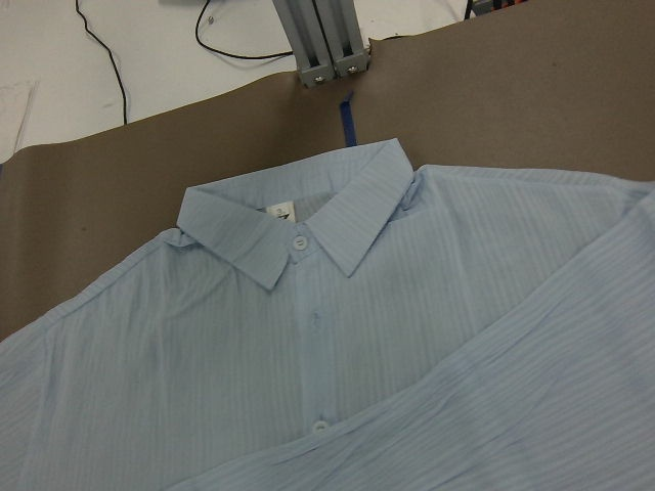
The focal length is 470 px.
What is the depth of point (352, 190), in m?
0.412
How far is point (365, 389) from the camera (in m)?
0.346
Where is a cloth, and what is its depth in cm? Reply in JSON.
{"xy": [444, 329], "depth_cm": 35.0}
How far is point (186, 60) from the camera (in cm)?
68.0
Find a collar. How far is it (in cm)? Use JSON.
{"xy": [369, 176], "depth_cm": 41.2}
